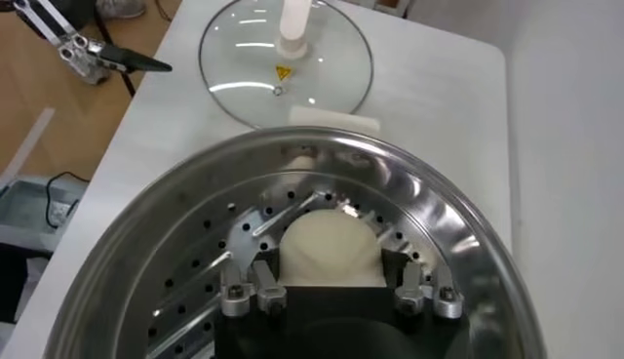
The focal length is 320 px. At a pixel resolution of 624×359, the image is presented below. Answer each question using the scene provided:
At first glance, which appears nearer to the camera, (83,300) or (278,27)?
(83,300)

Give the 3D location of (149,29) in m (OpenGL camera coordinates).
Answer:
(-0.737, 0.681, -1.424)

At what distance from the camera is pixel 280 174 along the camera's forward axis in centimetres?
28.9

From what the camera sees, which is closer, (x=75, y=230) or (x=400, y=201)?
(x=400, y=201)

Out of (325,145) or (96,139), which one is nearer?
(325,145)

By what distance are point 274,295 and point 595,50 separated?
0.53 metres

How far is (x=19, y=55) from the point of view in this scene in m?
1.33

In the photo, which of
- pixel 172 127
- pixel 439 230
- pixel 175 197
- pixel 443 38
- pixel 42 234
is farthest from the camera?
pixel 42 234

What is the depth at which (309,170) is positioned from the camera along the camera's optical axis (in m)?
0.29

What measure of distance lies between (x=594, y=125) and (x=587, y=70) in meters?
0.09

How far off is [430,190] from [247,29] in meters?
0.45

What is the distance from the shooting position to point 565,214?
41.5 centimetres

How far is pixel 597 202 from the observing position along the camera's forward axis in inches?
14.76

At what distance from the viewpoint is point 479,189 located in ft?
1.65

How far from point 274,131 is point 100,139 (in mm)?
1274

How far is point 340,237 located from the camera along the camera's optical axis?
0.23 metres

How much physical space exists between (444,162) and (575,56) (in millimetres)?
229

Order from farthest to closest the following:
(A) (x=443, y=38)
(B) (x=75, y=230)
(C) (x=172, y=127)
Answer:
(A) (x=443, y=38) > (C) (x=172, y=127) > (B) (x=75, y=230)

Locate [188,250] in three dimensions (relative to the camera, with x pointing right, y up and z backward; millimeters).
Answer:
(-105, -55, -265)

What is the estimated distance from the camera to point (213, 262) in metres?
0.27

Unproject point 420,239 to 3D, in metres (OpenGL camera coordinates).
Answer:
(0.092, -0.049, -0.283)

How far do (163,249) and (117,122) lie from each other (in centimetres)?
124.6

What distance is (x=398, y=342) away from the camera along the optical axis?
12.4 cm
